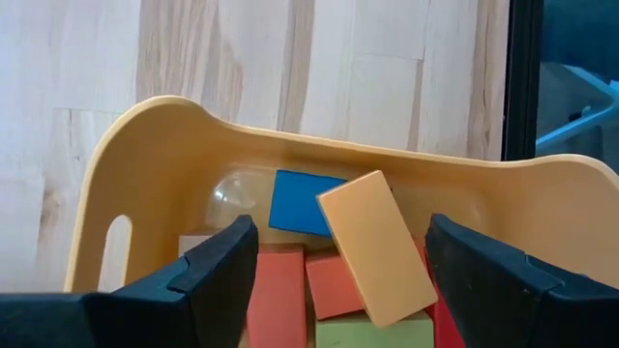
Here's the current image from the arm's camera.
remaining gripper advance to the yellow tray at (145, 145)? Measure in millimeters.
27 millimeters
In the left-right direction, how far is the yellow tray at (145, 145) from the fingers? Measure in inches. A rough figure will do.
Left: 3 inches
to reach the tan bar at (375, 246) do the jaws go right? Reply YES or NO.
YES
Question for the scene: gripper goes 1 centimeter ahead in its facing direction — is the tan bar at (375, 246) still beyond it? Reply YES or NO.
YES
